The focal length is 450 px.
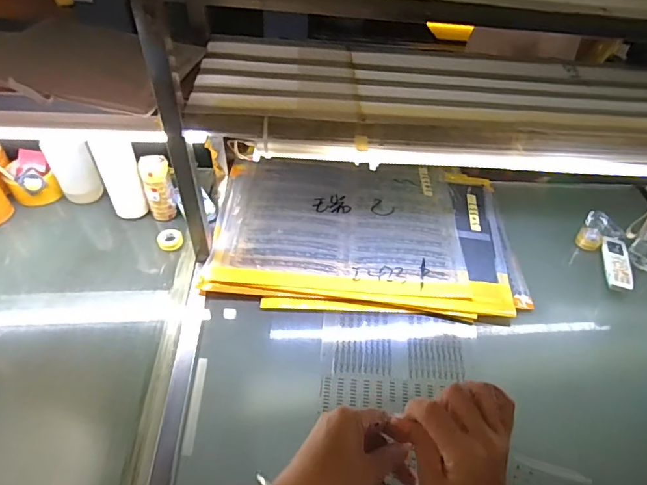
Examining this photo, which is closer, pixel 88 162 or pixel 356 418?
pixel 356 418

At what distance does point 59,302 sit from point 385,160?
0.615m

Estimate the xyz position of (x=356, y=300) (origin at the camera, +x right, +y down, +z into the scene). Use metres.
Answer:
(0.064, 0.108, 0.838)

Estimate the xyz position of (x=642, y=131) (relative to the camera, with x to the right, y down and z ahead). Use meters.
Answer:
(0.547, -0.191, 0.727)

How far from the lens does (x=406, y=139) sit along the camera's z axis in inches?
28.09

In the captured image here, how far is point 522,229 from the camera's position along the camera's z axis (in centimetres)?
105.7

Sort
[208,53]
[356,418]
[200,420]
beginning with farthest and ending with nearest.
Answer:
[208,53], [200,420], [356,418]

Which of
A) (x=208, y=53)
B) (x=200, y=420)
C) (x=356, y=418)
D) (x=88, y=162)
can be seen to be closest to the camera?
(x=356, y=418)

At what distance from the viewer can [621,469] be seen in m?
0.687

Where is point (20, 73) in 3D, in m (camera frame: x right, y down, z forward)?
(-0.496, -0.280, 0.799)

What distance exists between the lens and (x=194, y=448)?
66.8 centimetres

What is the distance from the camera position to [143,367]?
751 millimetres

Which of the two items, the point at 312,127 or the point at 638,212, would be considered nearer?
the point at 312,127

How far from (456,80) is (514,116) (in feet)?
0.556

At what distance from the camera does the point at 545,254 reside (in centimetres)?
103.3

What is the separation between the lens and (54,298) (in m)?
0.834

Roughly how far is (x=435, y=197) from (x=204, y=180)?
1.759ft

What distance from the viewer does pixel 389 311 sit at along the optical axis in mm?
832

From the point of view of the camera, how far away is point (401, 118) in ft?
2.302

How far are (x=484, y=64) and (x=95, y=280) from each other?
2.829 feet

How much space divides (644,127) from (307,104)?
57.2 centimetres

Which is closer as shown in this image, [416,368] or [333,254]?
[416,368]

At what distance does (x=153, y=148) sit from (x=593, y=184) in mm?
908
